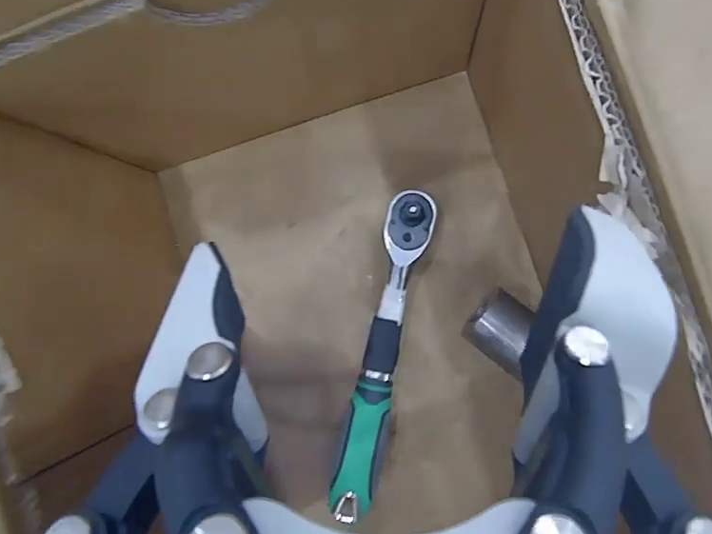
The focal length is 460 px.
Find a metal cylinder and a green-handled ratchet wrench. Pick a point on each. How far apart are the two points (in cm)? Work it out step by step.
Metal cylinder: at (497, 328), depth ≈ 25.9 cm
Green-handled ratchet wrench: at (408, 230), depth ≈ 28.2 cm
Difference across the image ≈ 7.3 cm
Depth difference = 28.2 - 25.9 = 2.3 cm
Total distance = sqrt(difference across the image^2 + depth difference^2) = sqrt(7.3^2 + 2.3^2) = 7.7 cm
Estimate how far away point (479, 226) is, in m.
0.299
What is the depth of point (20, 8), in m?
0.147
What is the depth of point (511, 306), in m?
0.264
